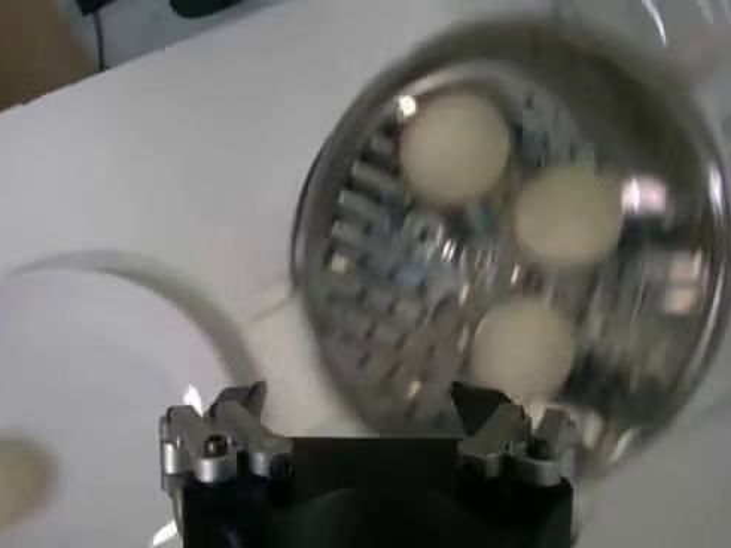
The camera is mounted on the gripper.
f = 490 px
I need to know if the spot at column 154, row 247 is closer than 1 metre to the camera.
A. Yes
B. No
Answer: A
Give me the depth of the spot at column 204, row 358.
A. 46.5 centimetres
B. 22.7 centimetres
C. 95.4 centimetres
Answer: A
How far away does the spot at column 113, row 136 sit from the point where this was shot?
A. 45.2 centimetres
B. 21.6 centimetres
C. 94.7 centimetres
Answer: A
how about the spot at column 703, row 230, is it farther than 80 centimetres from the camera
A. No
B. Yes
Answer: A
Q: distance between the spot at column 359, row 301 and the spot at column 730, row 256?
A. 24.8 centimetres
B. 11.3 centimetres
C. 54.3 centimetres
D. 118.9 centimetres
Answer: A
